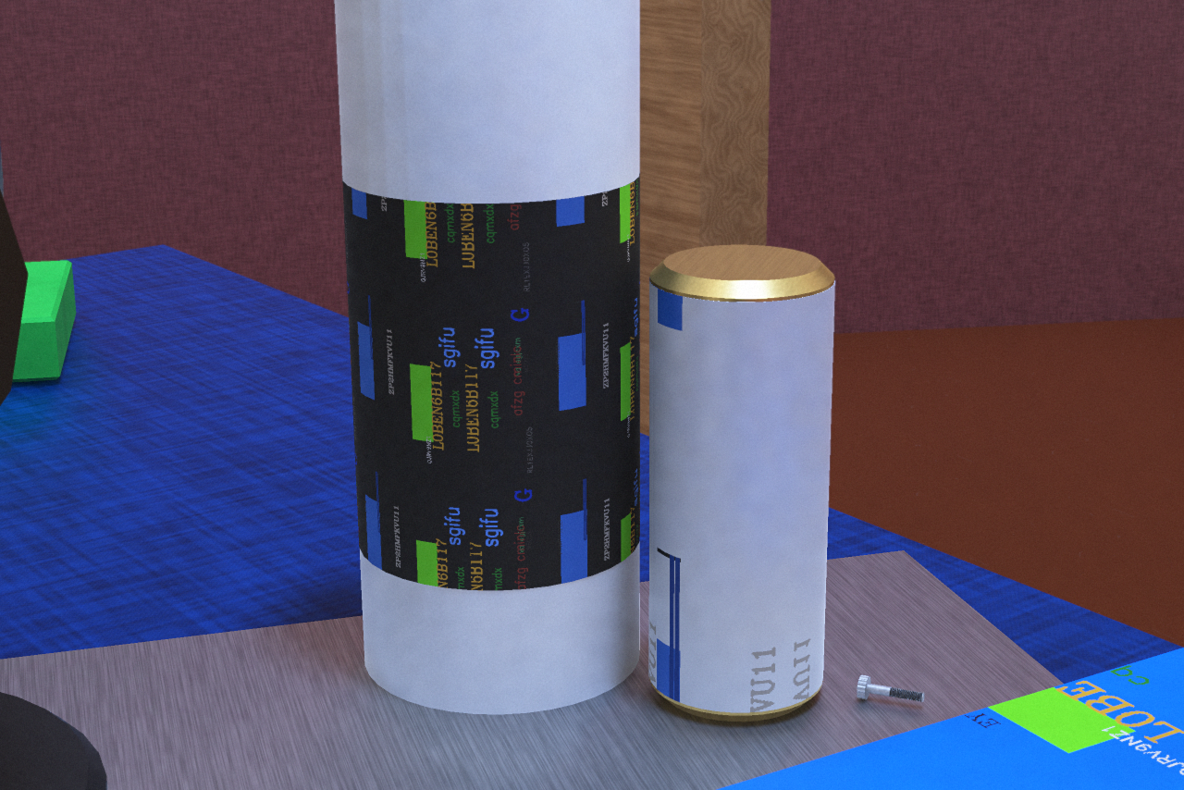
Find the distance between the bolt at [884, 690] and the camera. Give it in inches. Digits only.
23.1
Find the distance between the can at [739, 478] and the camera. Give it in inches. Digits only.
21.7
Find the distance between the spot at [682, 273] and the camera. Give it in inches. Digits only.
21.6
